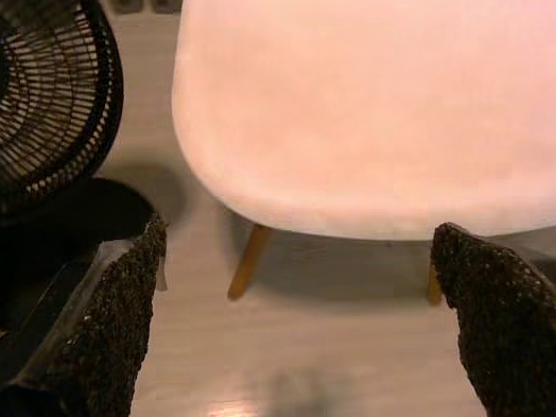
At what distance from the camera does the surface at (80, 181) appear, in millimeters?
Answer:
Around 502 mm.
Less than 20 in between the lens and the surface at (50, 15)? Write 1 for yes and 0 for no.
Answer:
1
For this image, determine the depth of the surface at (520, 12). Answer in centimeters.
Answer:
I'd say 47.3 cm.
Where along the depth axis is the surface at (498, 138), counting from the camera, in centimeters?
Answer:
Looks like 39.7 cm.
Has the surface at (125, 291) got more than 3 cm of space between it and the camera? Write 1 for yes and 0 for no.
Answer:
1
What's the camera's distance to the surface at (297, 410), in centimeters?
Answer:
About 68.4 cm from the camera.
